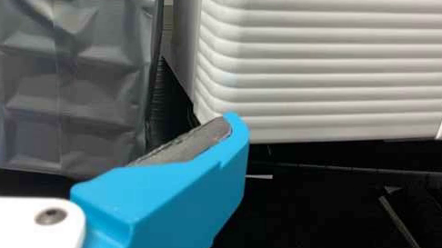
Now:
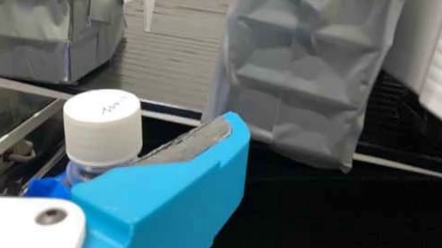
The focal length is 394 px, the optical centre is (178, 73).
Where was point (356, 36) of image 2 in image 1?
[116, 57]
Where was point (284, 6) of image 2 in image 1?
[38, 31]
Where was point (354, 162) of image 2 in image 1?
hidden
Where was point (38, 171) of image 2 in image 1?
out of view
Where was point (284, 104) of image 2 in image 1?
[65, 133]
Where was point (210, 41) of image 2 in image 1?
hidden
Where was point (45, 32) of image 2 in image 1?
out of view
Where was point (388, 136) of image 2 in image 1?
hidden
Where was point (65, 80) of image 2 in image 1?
out of view
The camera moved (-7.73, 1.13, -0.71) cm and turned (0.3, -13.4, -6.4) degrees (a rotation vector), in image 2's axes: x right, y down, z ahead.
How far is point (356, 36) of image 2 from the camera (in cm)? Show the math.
In image 1: (116, 57)
Lens distortion: small
Corrected for the turn = (116, 57) rotated by (-0.3, 13.4, 6.4) degrees = (211, 58)
Disparity in x = 211 − 356 = -145 px
Pixels from centre = 211 − 178 = 33 px
Depth = (focal length × move right − pixels from centre × move ahead) / disparity = (394 × (-7.73) − 33 × (-0.71)) / (-145) = (-3045.62 − (-23.43)) / (-145) = -3022.19 / (-145) = 20.8 cm
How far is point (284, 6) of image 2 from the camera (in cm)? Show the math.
In image 1: (38, 31)
Lens distortion: small
Corrected for the turn = (38, 31) rotated by (-0.3, 13.4, 6.4) degrees = (140, 26)
Disparity in x = 140 − 284 = -144 px
Pixels from centre = 140 − 178 = -38 px
Depth = (focal length × move right − pixels from centre × move ahead) / disparity = (394 × (-7.73) − (-38) × (-0.71)) / (-144) = (-3045.62 − 26.98) / (-144) = -3072.6 / (-144) = 21.3 cm
